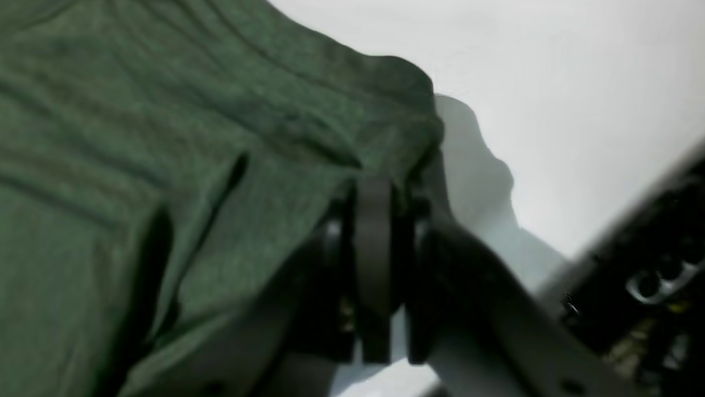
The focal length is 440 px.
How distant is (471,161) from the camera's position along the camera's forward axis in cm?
16.1

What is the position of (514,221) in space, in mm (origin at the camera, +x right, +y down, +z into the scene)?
(58, 8, 150)

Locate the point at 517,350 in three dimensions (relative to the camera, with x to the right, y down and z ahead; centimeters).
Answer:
(2.4, 2.2, 6.0)

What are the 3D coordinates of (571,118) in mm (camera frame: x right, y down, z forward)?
(75, -28, 145)

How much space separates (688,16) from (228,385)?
6.41 inches

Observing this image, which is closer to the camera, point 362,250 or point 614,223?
point 362,250

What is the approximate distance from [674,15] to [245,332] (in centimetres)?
15.5

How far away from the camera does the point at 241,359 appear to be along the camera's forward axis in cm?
6.5

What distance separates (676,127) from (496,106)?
0.059 m

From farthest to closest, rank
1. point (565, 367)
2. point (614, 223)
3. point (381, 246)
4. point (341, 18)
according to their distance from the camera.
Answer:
point (341, 18), point (614, 223), point (381, 246), point (565, 367)

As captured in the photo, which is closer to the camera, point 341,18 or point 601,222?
point 601,222

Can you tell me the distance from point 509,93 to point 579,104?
25mm

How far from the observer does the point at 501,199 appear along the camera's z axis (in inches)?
6.06

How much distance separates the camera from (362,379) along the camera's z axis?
180 mm

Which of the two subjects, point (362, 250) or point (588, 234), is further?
point (588, 234)

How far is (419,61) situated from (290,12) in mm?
68

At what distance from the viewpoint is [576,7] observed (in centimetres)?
14.9

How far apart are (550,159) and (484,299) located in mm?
93

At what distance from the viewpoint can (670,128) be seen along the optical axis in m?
0.127

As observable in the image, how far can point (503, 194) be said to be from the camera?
0.505 feet

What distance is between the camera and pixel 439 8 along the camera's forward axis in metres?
0.178

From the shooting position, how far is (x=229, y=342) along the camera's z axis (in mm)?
70

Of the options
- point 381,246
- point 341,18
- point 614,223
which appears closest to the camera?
point 381,246
